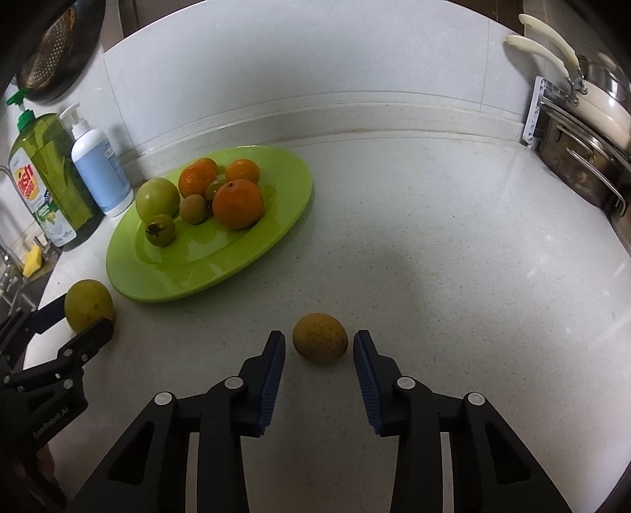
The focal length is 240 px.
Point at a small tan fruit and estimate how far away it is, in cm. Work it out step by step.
Position in the image: (320, 339)
Opposite edges: (307, 314), (331, 361)
Span in the image = √((331 − 307)² + (361 − 314)²) = 53 px
Real span ≈ 2.7 cm
Distance from the camera = focal length × real span / span in the image = 240 × 2.7 / 53 = 12.2 cm
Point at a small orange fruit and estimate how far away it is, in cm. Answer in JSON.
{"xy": [237, 202], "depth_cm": 16.8}
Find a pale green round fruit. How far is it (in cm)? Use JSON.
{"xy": [158, 196], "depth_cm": 19.0}
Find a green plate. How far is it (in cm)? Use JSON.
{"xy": [204, 253], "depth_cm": 17.7}
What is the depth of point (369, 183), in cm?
22.5
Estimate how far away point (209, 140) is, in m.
0.285
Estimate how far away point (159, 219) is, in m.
0.174
